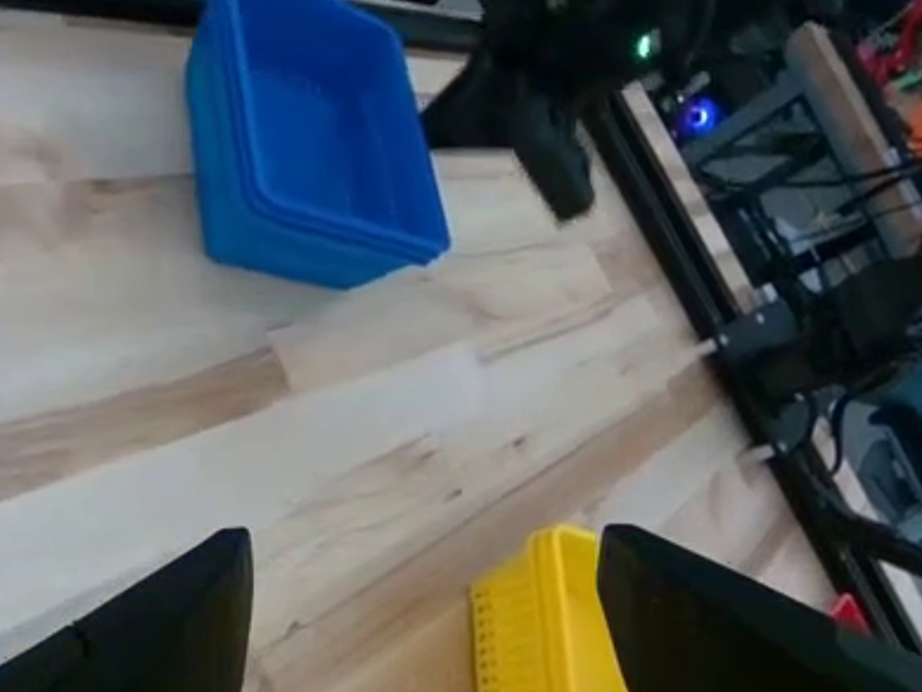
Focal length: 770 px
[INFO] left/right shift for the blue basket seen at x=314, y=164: Left: 0.035 m
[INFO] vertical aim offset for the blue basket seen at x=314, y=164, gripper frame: Up: 0.048 m
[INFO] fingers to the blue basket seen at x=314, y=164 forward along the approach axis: 0.368 m
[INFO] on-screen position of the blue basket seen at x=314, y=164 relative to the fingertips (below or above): Above
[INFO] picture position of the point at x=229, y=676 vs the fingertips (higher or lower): Lower
